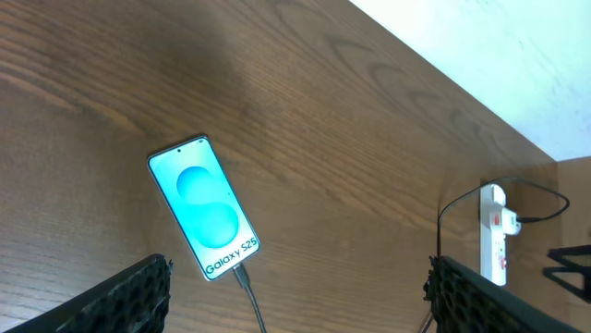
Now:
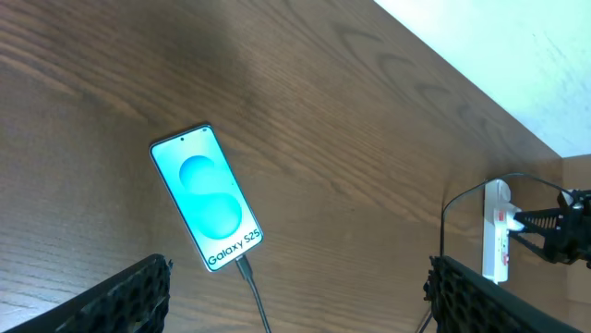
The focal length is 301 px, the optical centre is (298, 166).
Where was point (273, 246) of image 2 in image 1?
[270, 254]
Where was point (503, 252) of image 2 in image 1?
[501, 256]
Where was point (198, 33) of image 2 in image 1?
[193, 48]
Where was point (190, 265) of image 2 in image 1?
[188, 274]
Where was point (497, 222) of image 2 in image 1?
[493, 226]
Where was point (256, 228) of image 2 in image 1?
[253, 237]
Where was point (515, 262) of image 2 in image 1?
[513, 266]
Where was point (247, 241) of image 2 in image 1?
[244, 250]
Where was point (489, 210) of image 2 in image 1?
[485, 214]
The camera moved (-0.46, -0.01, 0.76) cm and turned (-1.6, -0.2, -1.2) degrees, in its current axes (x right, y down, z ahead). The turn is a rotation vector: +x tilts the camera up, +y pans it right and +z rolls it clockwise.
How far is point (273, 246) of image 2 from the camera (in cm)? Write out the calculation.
Match in image 1: (270, 254)
Lens distortion: small
Without the rotation = (270, 254) rotated by (1.6, 0.2, 1.2) degrees = (270, 244)
Parallax in x = 270 − 273 = -3 px, too small to triangulate
Depth by eye ≈ 36.3 cm
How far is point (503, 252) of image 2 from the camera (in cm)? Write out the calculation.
Match in image 1: (501, 256)
Lens distortion: small
Without the rotation = (501, 256) rotated by (1.6, 0.2, 1.2) degrees = (499, 251)
Parallax in x = 499 − 503 = -4 px, too small to triangulate
Depth by eye ≈ 60.1 cm
